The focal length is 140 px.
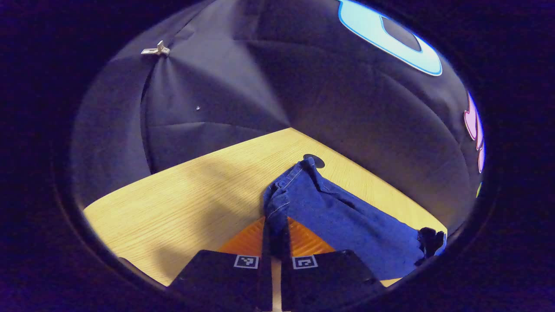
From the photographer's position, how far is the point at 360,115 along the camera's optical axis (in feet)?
0.845

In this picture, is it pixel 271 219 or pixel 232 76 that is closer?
pixel 271 219

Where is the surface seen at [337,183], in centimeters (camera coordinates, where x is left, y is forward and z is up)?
(-12.5, 26.5, -5.9)

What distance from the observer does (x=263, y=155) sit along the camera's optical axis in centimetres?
28.7

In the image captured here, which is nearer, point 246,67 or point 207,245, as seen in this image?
point 207,245

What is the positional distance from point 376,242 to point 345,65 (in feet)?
1.224

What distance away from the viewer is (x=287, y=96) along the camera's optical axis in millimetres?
326

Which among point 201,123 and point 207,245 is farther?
point 201,123

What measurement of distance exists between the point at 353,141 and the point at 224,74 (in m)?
0.381

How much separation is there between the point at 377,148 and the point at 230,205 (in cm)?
34.2

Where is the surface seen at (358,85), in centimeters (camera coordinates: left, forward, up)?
(-17.1, 21.6, 17.4)

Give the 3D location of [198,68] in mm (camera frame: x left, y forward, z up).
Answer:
(205, 244, 268)

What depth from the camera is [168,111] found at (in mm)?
300

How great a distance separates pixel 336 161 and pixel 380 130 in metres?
0.143

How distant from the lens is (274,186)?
21.5 cm

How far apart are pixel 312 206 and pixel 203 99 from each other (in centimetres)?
39.2

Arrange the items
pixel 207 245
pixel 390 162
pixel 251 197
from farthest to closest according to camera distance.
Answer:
pixel 390 162 > pixel 251 197 > pixel 207 245

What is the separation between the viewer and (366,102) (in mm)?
231

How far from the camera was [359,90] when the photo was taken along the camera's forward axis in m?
0.222

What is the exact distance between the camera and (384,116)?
22.3 cm

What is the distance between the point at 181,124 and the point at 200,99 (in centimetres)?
11.3

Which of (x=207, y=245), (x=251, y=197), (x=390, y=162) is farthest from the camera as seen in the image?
(x=390, y=162)

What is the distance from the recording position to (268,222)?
0.130m
